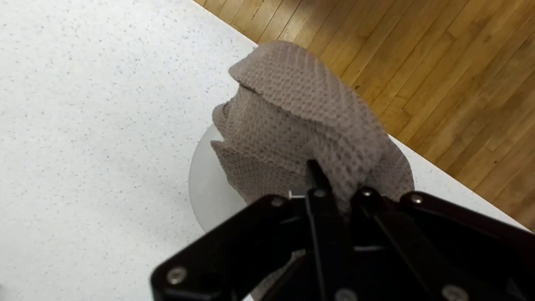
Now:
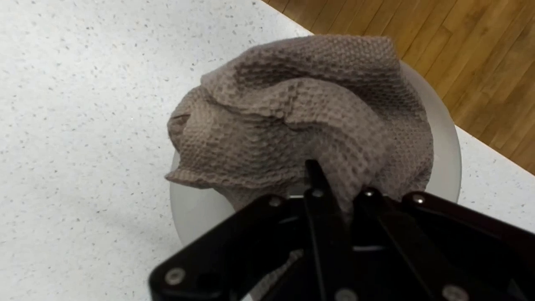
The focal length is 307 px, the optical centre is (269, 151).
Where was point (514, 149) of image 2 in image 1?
[506, 153]
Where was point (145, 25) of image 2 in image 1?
[175, 59]
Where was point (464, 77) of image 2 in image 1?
[463, 82]
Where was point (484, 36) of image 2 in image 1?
[487, 43]
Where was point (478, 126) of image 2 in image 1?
[473, 128]
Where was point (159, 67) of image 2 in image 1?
[183, 89]
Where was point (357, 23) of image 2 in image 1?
[365, 24]
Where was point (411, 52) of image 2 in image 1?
[414, 55]
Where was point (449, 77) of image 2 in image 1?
[450, 81]
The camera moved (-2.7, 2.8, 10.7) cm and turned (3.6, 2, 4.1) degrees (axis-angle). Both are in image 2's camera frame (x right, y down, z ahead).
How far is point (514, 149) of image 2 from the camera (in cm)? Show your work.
Match in image 1: (506, 153)
Lens distortion: small
Without the rotation = (506, 153) rotated by (-3.6, -2, -4.1) degrees = (490, 156)
Disparity in x = 490 - 514 = -24 px
Pixels from centre = 490 - 269 = 221 px
Depth = (focal length * move right - pixels from centre * move ahead) / disparity = (307 * (-2.7) - 221 * 10.7) / (-24) = (-828.9 - 2364.7) / (-24) = -3193.6 / (-24) = 133.1 cm
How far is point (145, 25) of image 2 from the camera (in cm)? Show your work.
Match in image 1: (175, 59)
Lens distortion: small
Without the rotation = (175, 59) rotated by (-3.6, -2, -4.1) degrees = (159, 86)
Disparity in y = 86 - 25 = 61 px
Pixels from centre = 86 - 151 = -65 px
Depth = (focal length * move down - pixels from centre * move ahead) / disparity = (307 * 2.8 - (-65) * 10.7) / 61 = (859.6 - (-695.5)) / 61 = 1555.1 / 61 = 25.5 cm
